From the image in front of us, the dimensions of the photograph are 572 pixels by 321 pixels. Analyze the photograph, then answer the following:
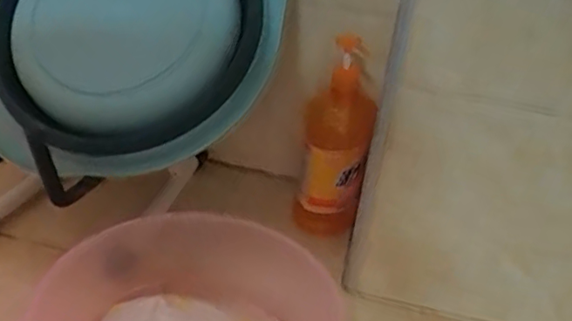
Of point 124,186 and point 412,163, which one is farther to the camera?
point 124,186

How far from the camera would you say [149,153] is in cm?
66.8

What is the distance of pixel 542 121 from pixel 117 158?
0.463 meters

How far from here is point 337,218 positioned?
821 mm

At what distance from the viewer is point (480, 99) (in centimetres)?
57.9

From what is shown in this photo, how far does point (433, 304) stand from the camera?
729mm

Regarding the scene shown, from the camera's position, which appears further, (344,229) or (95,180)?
(344,229)

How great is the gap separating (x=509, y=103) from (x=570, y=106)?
66 millimetres

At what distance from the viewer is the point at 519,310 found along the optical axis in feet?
2.322

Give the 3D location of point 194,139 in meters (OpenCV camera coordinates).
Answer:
(-0.106, -0.025, 0.676)

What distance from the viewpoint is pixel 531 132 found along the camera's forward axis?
621 millimetres

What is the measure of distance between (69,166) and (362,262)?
1.219ft

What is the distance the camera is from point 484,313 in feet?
2.360

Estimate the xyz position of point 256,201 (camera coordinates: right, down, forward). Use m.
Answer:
(-0.046, 0.065, 0.923)

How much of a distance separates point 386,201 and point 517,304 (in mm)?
208

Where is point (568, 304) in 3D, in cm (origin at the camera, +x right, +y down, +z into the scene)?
(33.7, 17.2, 69.5)

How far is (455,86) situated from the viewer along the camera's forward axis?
574 millimetres

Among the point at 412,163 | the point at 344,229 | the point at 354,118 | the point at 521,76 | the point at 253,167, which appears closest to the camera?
the point at 521,76

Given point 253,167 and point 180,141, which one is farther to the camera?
point 253,167

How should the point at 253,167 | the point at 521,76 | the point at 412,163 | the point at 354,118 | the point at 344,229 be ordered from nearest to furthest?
the point at 521,76, the point at 412,163, the point at 354,118, the point at 344,229, the point at 253,167

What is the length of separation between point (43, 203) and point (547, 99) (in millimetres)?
700

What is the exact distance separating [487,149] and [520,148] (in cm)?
3.5

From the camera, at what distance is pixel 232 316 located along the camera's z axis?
637mm
